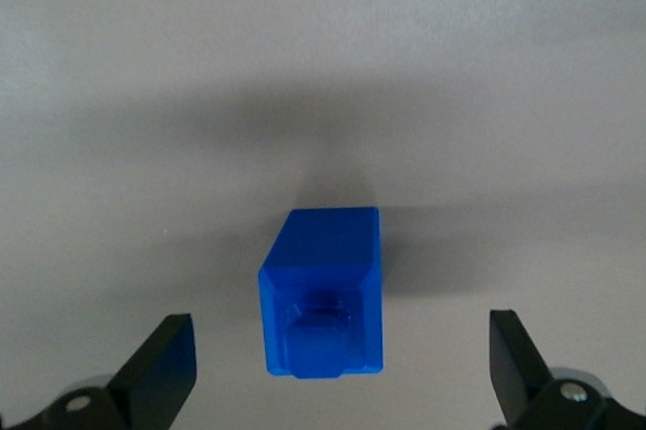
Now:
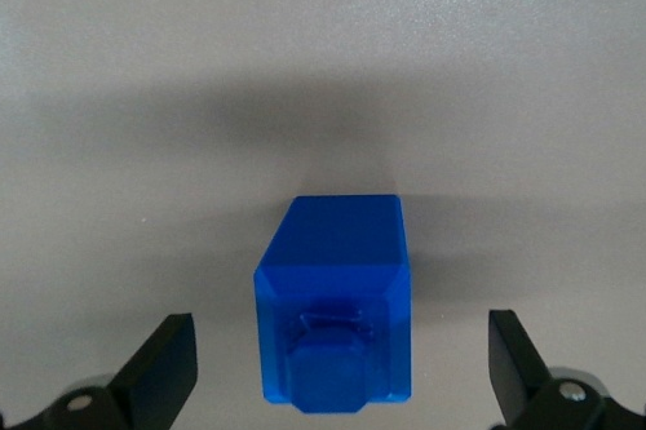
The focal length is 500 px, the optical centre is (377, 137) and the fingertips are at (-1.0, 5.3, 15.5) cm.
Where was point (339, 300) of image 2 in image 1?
[324, 292]
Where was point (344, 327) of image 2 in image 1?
[328, 313]
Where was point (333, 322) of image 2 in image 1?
[319, 309]
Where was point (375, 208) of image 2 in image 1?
[357, 217]
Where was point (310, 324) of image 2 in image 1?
[302, 312]
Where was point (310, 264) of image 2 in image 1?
[302, 265]
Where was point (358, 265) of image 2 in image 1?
[339, 265]
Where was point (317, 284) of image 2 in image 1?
[307, 281]
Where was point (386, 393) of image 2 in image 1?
[363, 364]
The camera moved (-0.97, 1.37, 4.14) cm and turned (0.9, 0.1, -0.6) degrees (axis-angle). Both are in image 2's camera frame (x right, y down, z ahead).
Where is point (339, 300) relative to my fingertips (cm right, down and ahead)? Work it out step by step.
In image 1: (324, 292)
Lens distortion: small
Without the rotation = (324, 292) rotated by (-0.9, -0.1, 0.6) degrees = (321, 300)
Parallax in x = 321 - 339 = -18 px
Pixels from centre = 321 - 377 = -56 px
Depth = (focal length * move right - pixels from centre * move ahead) / parallax = (500 * (-0.97) - (-56) * 4.14) / (-18) = (-485 - (-231.84)) / (-18) = -253.16 / (-18) = 14.1 cm
Right of the camera = (x - centre x) * depth / focal length = (339 - 377) * 14.1 / 500 = -1.1 cm
Down from the camera = (y - centre y) * depth / focal length = (300 - 137) * 14.1 / 500 = 4.6 cm
From the fingertips = (right, down, depth) - fingertips = (-1.1, 4.6, 14.1) - (-1.0, 5.3, 15.5) = (-0.1, -0.7, -1.4) cm
Between the fingers? yes
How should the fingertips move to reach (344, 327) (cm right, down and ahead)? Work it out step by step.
In image 1: (328, 313)
Lens distortion: small
Without the rotation = (328, 313) rotated by (-0.9, -0.1, 0.6) degrees = (325, 321)
Parallax in x = 325 - 344 = -19 px
Pixels from centre = 325 - 377 = -52 px
Depth = (focal length * move right - pixels from centre * move ahead) / parallax = (500 * (-0.97) - (-52) * 4.14) / (-19) = (-485 - (-215.28)) / (-19) = -269.72 / (-19) = 14.2 cm
Right of the camera = (x - centre x) * depth / focal length = (344 - 377) * 14.2 / 500 = -0.9 cm
Down from the camera = (y - centre y) * depth / focal length = (327 - 137) * 14.2 / 500 = 5.4 cm
From the fingertips = (right, down, depth) - fingertips = (-0.9, 5.4, 14.2) - (-1.0, 5.3, 15.5) = (0.1, 0.1, -1.3) cm
Between the fingers? yes
